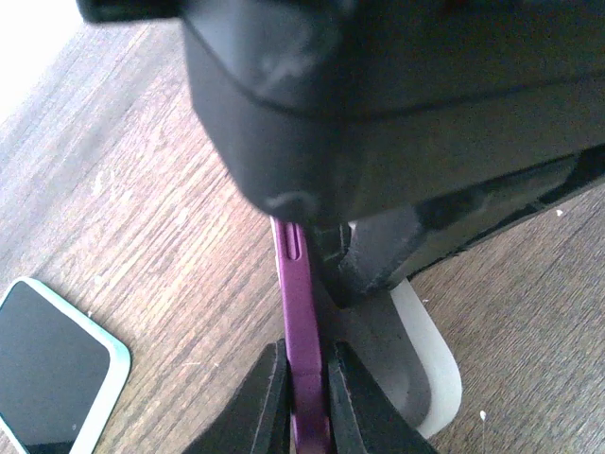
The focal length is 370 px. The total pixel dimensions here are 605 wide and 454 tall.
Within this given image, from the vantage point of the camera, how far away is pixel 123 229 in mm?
257

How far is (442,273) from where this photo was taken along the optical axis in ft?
0.481

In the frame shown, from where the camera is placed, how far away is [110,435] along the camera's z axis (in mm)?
196

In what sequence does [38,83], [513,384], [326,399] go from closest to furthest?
[326,399] → [513,384] → [38,83]

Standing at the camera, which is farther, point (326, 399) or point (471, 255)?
point (471, 255)

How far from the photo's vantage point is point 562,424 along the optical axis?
0.114 meters

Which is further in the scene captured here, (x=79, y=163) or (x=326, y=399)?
(x=79, y=163)

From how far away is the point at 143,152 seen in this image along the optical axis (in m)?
0.282

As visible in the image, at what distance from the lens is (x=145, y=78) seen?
0.324 metres

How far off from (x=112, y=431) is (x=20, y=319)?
121 millimetres

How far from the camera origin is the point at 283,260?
0.091 metres

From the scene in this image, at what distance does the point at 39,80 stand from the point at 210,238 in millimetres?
415

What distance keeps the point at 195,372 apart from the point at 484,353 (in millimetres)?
134

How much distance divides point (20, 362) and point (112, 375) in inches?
3.62

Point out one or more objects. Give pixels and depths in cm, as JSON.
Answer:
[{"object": "purple phone", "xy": [301, 312], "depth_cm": 8.7}]

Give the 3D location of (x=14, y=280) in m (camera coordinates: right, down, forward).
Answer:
(-0.241, 0.041, 0.303)

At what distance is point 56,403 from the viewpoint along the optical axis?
0.677 feet

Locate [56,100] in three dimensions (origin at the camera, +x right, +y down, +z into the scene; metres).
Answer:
(-0.277, -0.143, 0.405)
